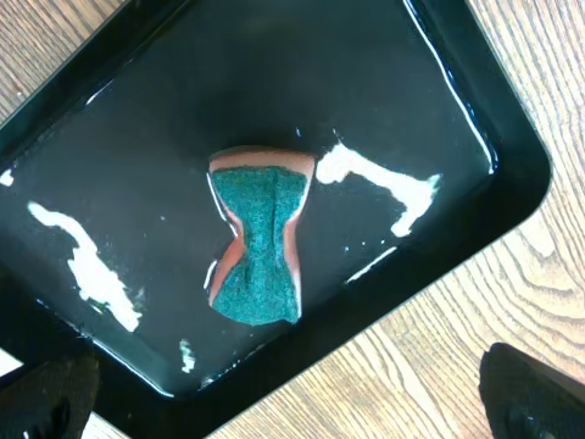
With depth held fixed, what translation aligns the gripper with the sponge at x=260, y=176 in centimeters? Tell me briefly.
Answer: 1.3 centimeters to the left and 1.0 centimeters up, roughly.
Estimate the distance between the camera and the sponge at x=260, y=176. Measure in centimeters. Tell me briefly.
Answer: The depth is 18.5 centimeters.
